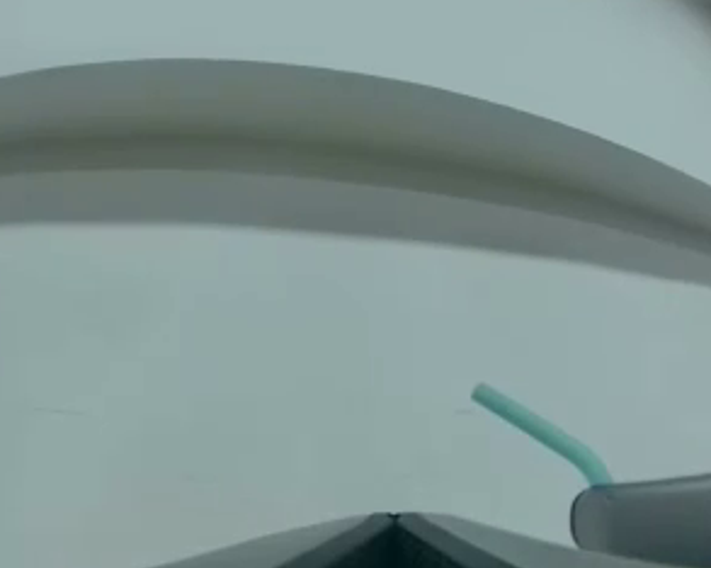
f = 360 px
**Please report the distance between the lens and pixel (83, 452). Give it in millimeters.**
The estimated depth of pixel (83, 452) from the camera is 372 millimeters.

**Ranking pixel (442, 493) and pixel (423, 258) by distance from the camera, which comes out farther?**
Checking pixel (442, 493) against pixel (423, 258), the farther from the camera turns out to be pixel (423, 258).

**what's the real distance pixel (214, 54) to pixel (423, 258)
Give it in millimeters.**
The distance of pixel (214, 54) from pixel (423, 258) is about 388 millimeters.

